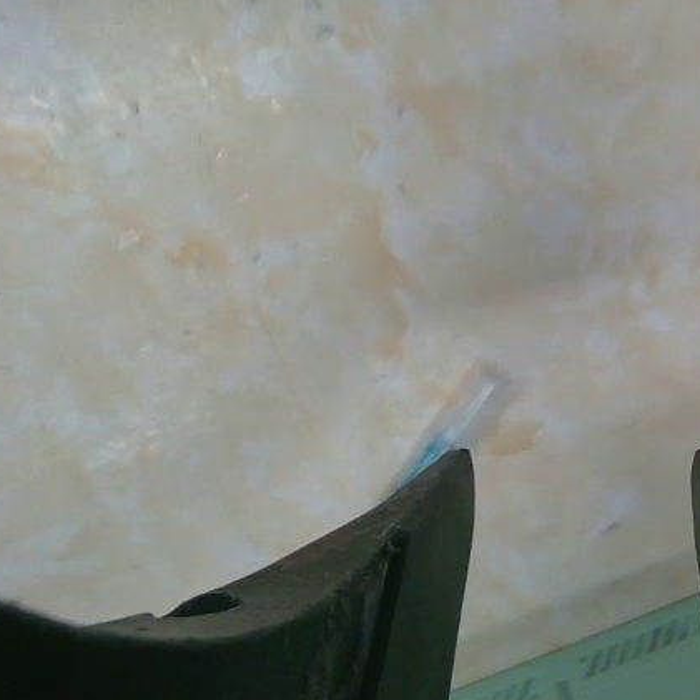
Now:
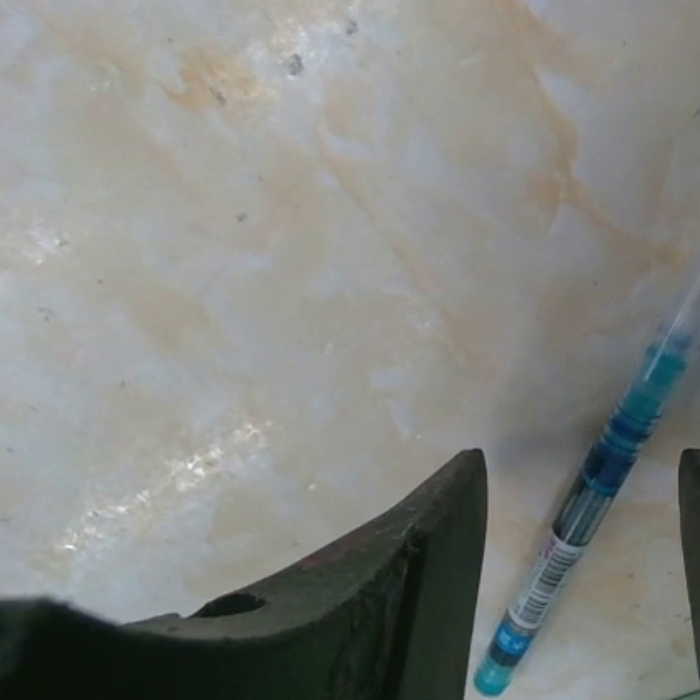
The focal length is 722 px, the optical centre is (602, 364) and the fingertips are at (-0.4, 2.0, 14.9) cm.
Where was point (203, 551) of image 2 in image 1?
[51, 569]
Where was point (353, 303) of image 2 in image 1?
[244, 395]
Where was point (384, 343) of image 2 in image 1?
[258, 424]
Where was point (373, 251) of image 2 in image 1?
[268, 365]
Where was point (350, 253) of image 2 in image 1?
[252, 364]
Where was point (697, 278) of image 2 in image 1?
[464, 412]
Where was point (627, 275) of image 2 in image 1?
[423, 404]
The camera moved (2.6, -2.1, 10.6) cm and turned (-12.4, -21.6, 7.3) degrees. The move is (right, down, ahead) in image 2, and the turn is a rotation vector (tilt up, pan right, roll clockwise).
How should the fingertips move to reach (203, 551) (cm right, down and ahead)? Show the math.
Same point in image 1: (51, 569)
Lens distortion: small
Without the rotation = (51, 569) rotated by (12.4, 21.6, -7.3) degrees = (425, 425)
Parallax in x = 425 - 203 = 222 px
Pixels from centre = 425 - 602 = -177 px
Depth = (focal length * move right - pixels from centre * move ahead) / parallax = (722 * 2.6 - (-177) * 10.6) / 222 = (1877.2 - (-1876.2)) / 222 = 3753.4 / 222 = 16.9 cm
Right of the camera: about -9.5 cm
Down from the camera: about 4.4 cm
From the fingertips = (right, down, depth) - fingertips = (-9.5, 4.4, 16.9) - (-0.4, 2.0, 14.9) = (-9.1, 2.4, 2.0) cm
If I closed now, would that point be between the fingertips? no
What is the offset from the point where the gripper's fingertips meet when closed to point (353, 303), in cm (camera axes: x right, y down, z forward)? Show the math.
Same point in image 1: (244, 395)
Lens distortion: small
Without the rotation = (244, 395) rotated by (12.4, 21.6, -7.3) degrees = (537, 266)
Parallax in x = 537 - 353 = 184 px
Pixels from centre = 537 - 602 = -65 px
Depth = (focal length * move right - pixels from centre * move ahead) / parallax = (722 * 2.6 - (-65) * 10.6) / 184 = (1877.2 - (-689)) / 184 = 2566.2 / 184 = 13.9 cm
Right of the camera = (x - centre x) * depth / focal length = (353 - 602) * 13.9 / 722 = -4.8 cm
Down from the camera = (y - centre y) * depth / focal length = (303 - 364) * 13.9 / 722 = -1.2 cm
From the fingertips = (right, down, depth) - fingertips = (-4.8, -1.2, 13.9) - (-0.4, 2.0, 14.9) = (-4.4, -3.2, -1.0) cm
If I closed now, would that point be between the fingertips? no
